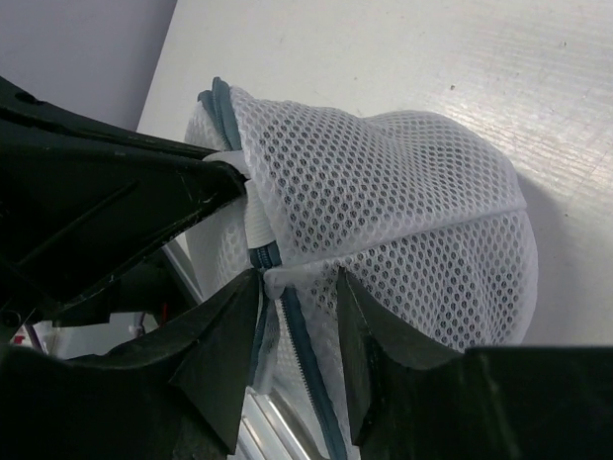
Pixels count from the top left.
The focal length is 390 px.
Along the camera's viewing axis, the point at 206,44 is 501 millimeters out.
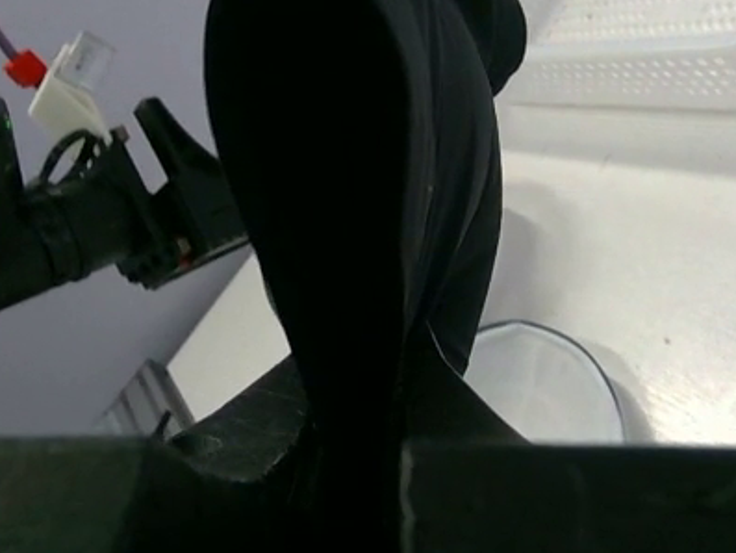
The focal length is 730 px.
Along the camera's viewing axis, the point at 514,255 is 544 millimeters out.
